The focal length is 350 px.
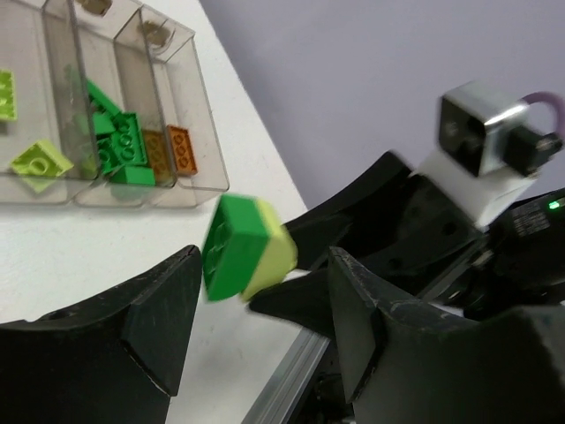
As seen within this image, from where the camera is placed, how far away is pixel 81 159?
1.016 ft

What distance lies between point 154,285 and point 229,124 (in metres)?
0.500

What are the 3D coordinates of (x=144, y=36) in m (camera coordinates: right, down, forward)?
(-0.150, -0.204, 0.392)

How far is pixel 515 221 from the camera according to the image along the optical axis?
22.8 cm

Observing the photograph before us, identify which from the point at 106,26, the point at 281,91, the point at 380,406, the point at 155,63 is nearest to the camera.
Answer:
the point at 380,406

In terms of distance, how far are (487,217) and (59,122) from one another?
375 millimetres

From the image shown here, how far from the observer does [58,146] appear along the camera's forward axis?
13.14 inches

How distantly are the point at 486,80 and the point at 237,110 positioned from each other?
397 mm

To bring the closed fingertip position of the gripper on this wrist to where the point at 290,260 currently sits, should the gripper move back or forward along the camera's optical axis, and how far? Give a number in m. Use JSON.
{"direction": "forward", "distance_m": 0.027}

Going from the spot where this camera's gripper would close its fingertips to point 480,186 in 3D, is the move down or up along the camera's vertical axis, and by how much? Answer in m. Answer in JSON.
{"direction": "up", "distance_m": 0.033}

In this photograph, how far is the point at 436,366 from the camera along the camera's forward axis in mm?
52

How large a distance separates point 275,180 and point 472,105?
1.474ft

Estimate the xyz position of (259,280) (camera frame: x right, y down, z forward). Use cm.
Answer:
(-0.9, 3.3, 17.8)

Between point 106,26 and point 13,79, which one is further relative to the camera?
point 106,26

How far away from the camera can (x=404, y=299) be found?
3.48 inches

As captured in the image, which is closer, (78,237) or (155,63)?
(78,237)

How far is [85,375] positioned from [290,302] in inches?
5.15

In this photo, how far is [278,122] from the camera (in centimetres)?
69.3

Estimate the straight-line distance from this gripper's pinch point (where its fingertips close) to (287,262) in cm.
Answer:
3.0

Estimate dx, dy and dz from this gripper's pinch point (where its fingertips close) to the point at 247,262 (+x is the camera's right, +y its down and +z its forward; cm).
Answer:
(-0.8, 0.6, 1.8)

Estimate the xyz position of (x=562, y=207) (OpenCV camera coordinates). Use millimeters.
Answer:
(176, -5, 210)

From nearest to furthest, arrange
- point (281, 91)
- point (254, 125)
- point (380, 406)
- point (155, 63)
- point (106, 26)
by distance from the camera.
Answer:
point (380, 406), point (106, 26), point (155, 63), point (254, 125), point (281, 91)

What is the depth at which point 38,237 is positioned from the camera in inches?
11.62

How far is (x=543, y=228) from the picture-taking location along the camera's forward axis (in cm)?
21.4

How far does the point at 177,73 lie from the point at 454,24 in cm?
41.8

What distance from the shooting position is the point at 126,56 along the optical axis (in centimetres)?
41.6

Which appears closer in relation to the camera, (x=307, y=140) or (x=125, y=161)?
(x=125, y=161)
